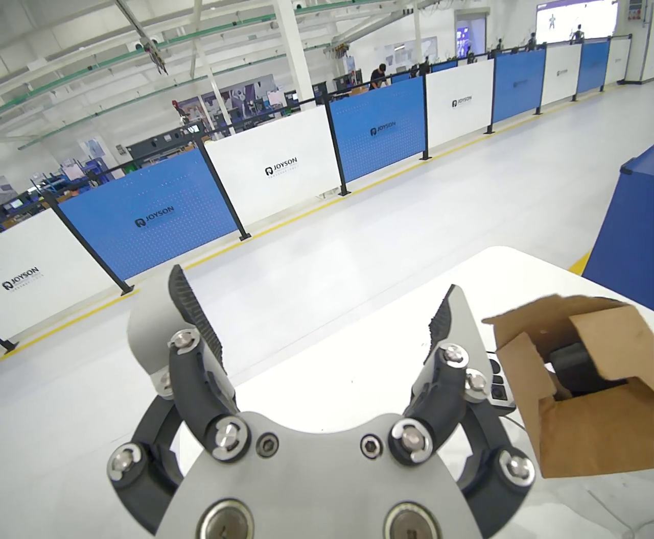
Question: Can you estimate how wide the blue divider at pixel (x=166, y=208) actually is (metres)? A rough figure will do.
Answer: Close to 0.93 m.

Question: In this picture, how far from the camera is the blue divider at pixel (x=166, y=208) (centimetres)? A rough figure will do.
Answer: 248 cm from the camera.

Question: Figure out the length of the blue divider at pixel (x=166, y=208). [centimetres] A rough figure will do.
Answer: close to 136 cm

